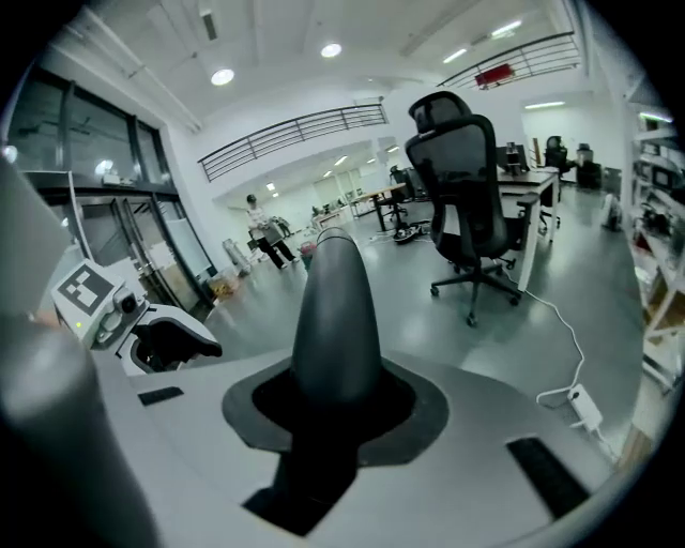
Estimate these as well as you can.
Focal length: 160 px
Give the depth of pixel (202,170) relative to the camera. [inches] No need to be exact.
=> About 140 in from the camera.
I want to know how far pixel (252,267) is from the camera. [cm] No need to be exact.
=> Approximately 483 cm.
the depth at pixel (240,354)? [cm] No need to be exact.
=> Pixel (240,354) sits about 137 cm away.
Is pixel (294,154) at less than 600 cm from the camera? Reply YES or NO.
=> YES.
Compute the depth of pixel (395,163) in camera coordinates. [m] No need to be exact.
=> 5.72 m or so.
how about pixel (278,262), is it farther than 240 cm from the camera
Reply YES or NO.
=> YES.
